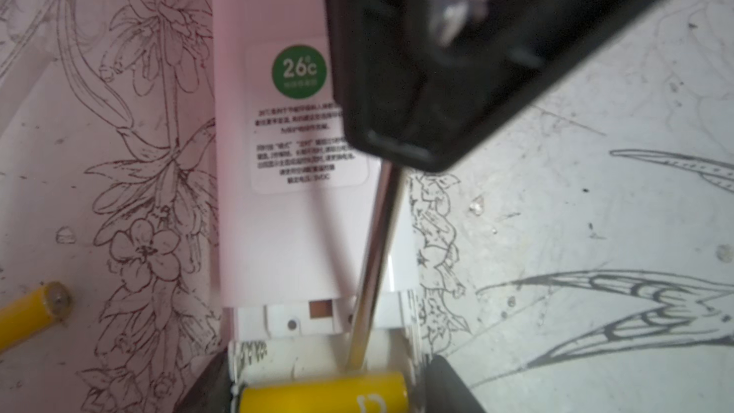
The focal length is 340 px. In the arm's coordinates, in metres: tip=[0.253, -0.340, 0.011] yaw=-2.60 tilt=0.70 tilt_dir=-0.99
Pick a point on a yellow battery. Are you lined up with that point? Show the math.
Yellow battery: at (365, 397)
Where the gripper would land if it went straight down: (325, 379)
Gap right in the picture: about 0.011 m
Gap up in the picture: about -0.002 m
Picture right, in the arm's axes = (cos(yaw), sin(yaw)) = (cos(-2.60), sin(-2.60)) = (-0.857, -0.516)
Picture up, in the arm's axes = (-sin(yaw), cos(yaw)) = (0.516, -0.857)
Move = gap right * picture right + gap up * picture up = 0.011 * (-0.857, -0.516) + (-0.002) * (0.516, -0.857) = (-0.010, -0.004) m
Target = tip + move = (0.253, -0.340) + (-0.010, -0.004) = (0.243, -0.344) m
Length of the move = sqrt((-0.010)^2 + (-0.004)^2) = 0.011 m
Lined up (within 0.02 m)? 0.011 < 0.02, so yes
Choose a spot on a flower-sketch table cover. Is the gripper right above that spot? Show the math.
Flower-sketch table cover: at (620, 240)
Where the gripper would land if it went straight down: (325, 379)
Gap right in the picture: about 0.092 m
Gap up in the picture: about 0.035 m
Picture right, in the arm's axes = (cos(yaw), sin(yaw)) = (cos(-2.60), sin(-2.60)) = (-0.857, -0.516)
Picture up, in the arm's axes = (-sin(yaw), cos(yaw)) = (0.516, -0.857)
Move = gap right * picture right + gap up * picture up = 0.092 * (-0.857, -0.516) + 0.035 * (0.516, -0.857) = (-0.061, -0.077) m
Target = tip + move = (0.253, -0.340) + (-0.061, -0.077) = (0.192, -0.417) m
Length of the move = sqrt((-0.061)^2 + (-0.077)^2) = 0.098 m
Lined up (within 0.02 m)? 0.098 >= 0.02, so no
